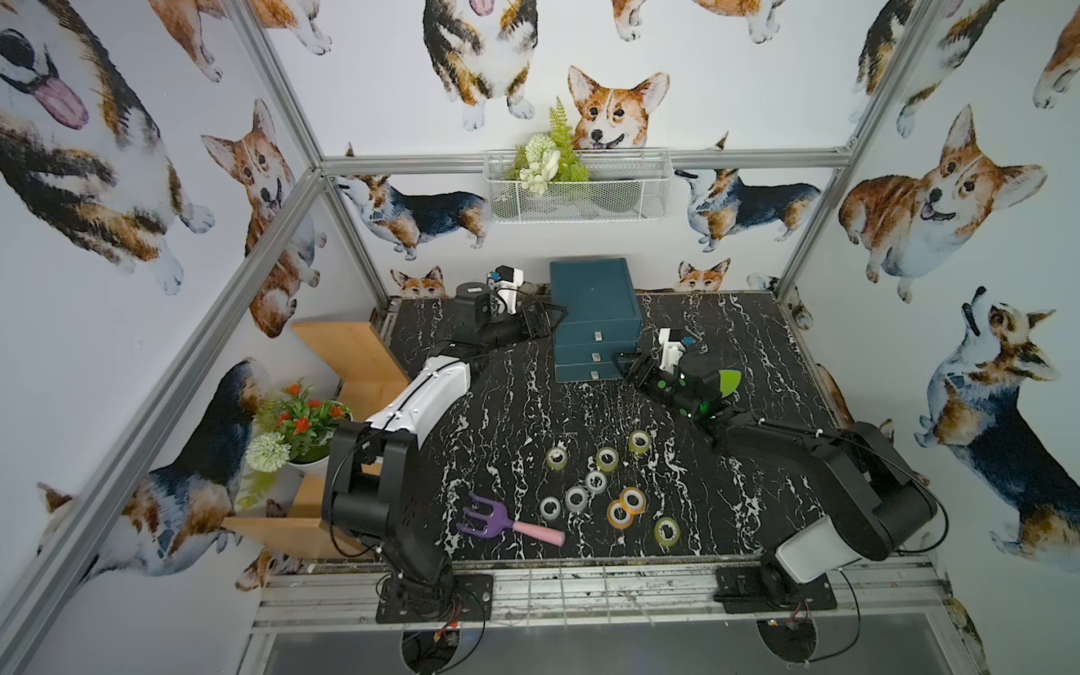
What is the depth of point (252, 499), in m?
0.706
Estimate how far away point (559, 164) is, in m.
0.807
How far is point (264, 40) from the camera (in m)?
0.750
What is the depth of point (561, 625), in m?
0.733
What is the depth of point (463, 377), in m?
0.630
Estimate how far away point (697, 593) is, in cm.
77.2
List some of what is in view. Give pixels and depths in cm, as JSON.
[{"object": "green fern white flowers", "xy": [543, 160], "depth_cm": 80.8}, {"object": "purple pink toy rake", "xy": [495, 522], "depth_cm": 83.8}]
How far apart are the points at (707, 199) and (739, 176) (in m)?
0.087
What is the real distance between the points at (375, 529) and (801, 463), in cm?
51.8
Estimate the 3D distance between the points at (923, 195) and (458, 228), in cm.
100.2
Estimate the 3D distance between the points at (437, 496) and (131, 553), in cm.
44.6
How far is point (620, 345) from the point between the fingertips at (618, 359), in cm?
8.5
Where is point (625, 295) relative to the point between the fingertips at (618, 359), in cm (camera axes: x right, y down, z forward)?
2.4, -13.9, 6.3
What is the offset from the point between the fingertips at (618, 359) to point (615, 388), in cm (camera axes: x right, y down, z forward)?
1.1, 8.3, 16.3
